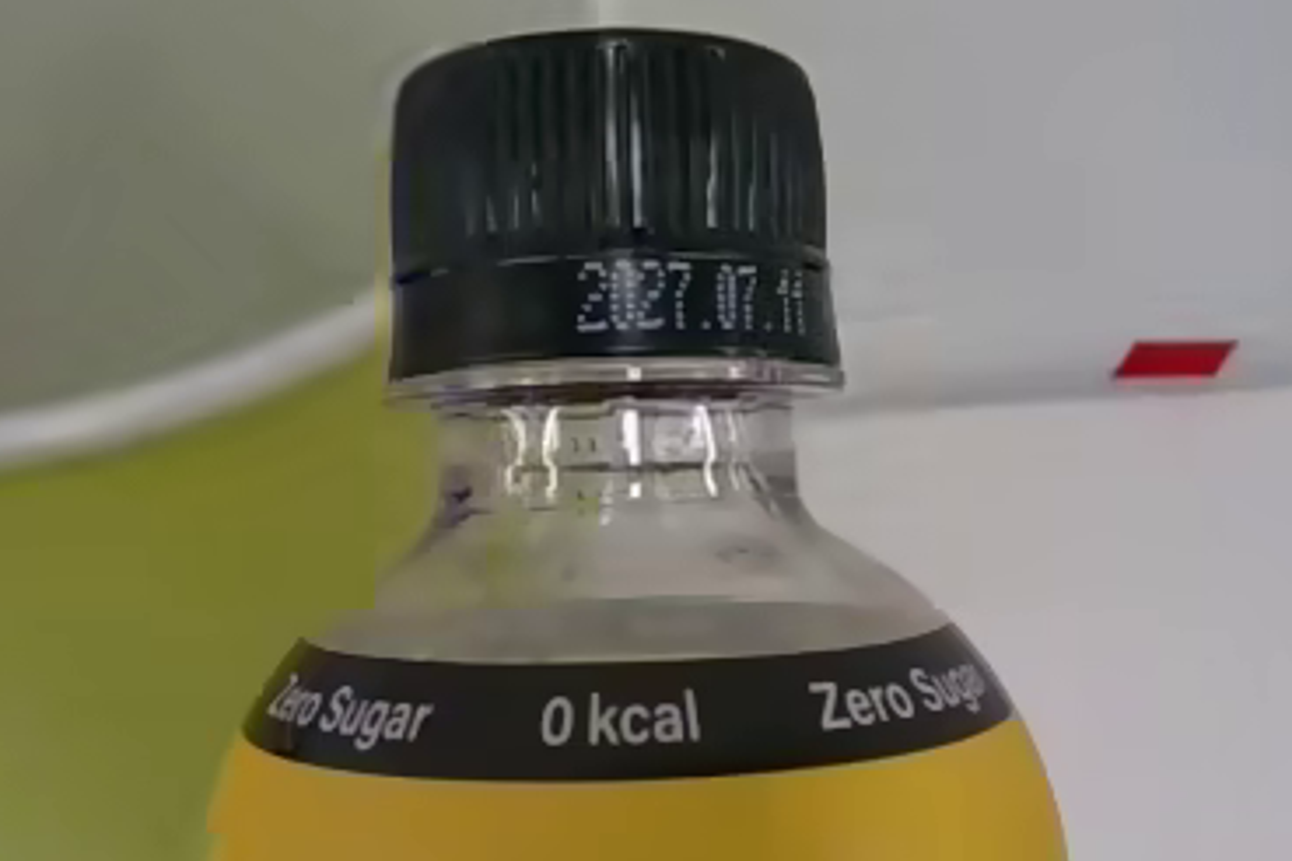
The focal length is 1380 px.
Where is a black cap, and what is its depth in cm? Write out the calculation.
Location: (610, 194)
Edge pixels: (606, 29), (614, 358)
Size in the image = √((614 − 606)² + (358 − 29)²) = 329 px
True size ≈ 3.1 cm
Depth = focal length × true size / size in the image = 1380 × 3.1 / 329 = 13.0 cm
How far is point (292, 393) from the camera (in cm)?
17.3
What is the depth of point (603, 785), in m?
0.11
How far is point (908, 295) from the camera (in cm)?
44.9
